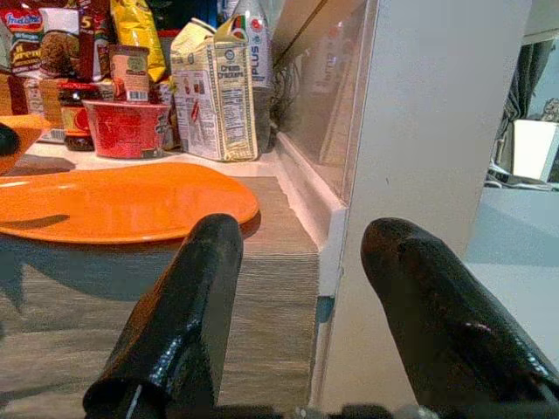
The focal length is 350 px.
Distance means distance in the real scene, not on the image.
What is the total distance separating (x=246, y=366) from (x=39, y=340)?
156mm

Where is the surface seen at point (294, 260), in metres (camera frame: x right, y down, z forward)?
(0.010, 0.039, 0.252)

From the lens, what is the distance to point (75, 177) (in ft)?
1.16

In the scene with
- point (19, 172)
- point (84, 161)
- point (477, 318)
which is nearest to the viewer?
point (477, 318)

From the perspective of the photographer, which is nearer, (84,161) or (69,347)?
(69,347)

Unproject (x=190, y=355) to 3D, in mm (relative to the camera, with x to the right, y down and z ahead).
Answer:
(-15, 25, 59)

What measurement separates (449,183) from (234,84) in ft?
1.29

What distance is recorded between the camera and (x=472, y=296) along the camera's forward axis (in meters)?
0.07

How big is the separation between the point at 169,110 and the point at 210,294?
0.56 metres

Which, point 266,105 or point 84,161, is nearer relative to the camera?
point 84,161

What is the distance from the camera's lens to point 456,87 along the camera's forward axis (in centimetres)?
22.5

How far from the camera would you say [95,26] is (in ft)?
1.92

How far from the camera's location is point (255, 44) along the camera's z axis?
1.981 feet

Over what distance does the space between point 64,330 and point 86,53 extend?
512 mm

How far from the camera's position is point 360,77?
0.23 metres

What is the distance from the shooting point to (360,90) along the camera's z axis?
0.23m

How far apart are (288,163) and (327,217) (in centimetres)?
23.9

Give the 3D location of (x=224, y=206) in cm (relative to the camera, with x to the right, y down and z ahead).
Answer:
(-4.7, 0.0, 29.6)

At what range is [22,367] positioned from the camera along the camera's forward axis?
26.5 cm

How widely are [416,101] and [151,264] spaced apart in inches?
8.18

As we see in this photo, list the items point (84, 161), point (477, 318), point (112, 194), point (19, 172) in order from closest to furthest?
point (477, 318) → point (112, 194) → point (19, 172) → point (84, 161)

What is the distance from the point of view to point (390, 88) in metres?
0.22

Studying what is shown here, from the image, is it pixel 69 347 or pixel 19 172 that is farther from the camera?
pixel 19 172
